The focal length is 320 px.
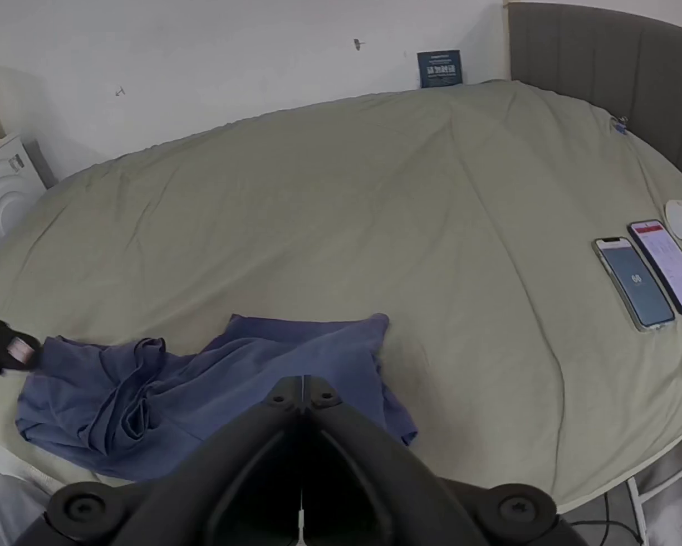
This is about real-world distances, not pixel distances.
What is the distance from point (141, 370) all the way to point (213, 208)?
343mm

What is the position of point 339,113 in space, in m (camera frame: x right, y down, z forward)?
(0.005, -0.461, 0.846)

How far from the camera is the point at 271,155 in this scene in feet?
2.212

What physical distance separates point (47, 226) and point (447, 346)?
105.6 centimetres

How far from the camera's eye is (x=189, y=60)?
91.3 centimetres

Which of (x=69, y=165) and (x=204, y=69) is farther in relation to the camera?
(x=69, y=165)

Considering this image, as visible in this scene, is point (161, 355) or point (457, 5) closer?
point (161, 355)

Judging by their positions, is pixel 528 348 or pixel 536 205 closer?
pixel 528 348

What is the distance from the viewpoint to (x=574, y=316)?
0.280m

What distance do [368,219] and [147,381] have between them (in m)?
0.346

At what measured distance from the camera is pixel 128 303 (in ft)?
1.255

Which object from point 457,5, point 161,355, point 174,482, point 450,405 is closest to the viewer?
point 174,482

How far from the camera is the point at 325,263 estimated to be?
0.391m

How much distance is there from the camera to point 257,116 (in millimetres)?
1010

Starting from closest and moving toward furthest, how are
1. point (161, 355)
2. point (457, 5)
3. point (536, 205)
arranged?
point (161, 355) → point (536, 205) → point (457, 5)

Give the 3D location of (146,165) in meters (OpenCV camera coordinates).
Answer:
(-0.617, -0.339, 0.836)

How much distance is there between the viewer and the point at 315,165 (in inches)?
23.29

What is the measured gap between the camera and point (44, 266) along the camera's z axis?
497 millimetres

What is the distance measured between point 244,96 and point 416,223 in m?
0.987

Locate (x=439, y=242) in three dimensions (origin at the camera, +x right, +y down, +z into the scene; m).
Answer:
(0.125, -0.037, 0.388)

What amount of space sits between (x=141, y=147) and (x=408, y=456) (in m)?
1.501

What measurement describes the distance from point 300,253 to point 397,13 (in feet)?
3.438

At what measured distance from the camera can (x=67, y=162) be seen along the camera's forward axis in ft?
3.628
